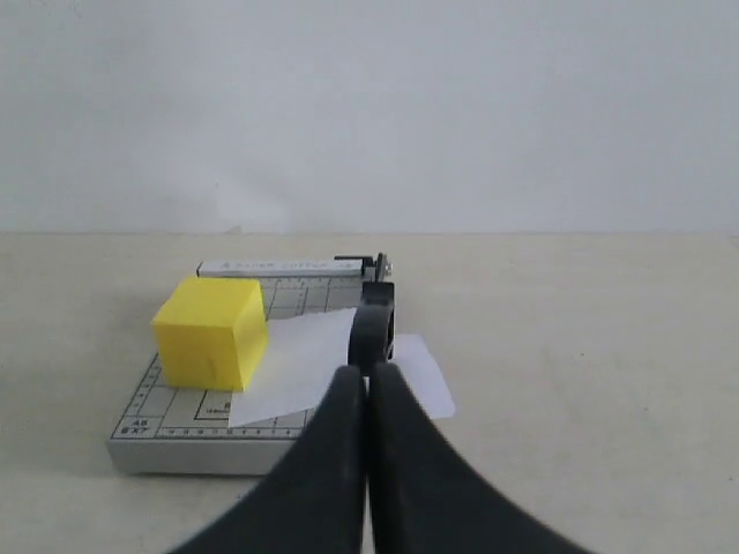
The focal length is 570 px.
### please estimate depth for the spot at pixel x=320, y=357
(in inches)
18.0

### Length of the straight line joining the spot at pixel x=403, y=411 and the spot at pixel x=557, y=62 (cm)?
56.8

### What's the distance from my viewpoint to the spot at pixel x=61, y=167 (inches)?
27.6

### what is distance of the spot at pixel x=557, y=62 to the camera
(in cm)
58.6

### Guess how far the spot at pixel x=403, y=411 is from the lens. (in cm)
9.5

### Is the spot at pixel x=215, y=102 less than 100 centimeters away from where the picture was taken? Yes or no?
yes

